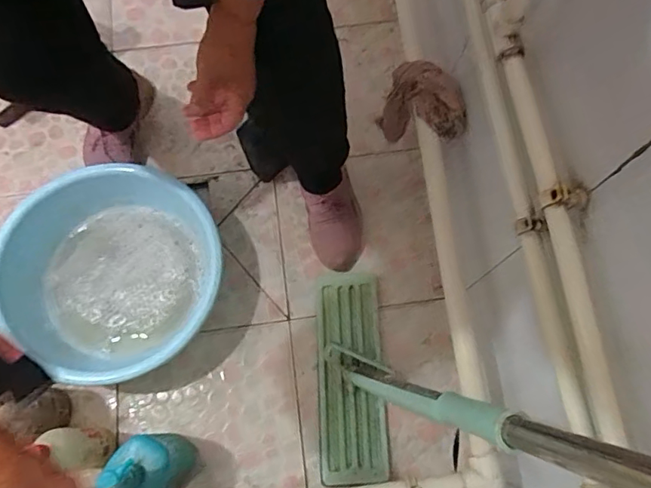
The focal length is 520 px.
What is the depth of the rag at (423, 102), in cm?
78.7
